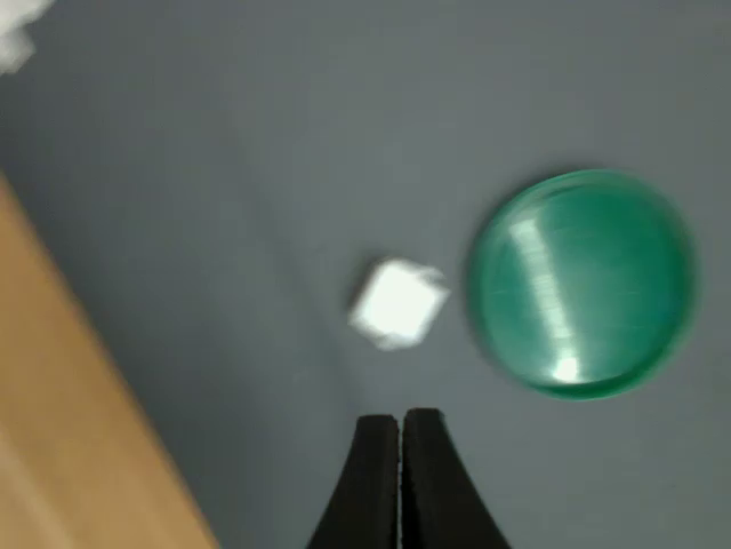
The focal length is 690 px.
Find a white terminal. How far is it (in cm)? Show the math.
Position in the image: (398, 302)
Edge pixels: (373, 344), (421, 264)
Apparent size = sqrt((421 - 373)^2 + (344 - 264)^2) = 93 px
Actual size ≈ 3.3 cm
Distance from the camera = focal length * actual size / apparent size = 690 * 3.3 / 93 = 24.5 cm
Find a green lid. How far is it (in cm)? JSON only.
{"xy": [583, 281], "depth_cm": 25.6}
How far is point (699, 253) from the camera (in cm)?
26.4
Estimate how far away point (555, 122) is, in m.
0.250
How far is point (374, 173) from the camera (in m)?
0.242
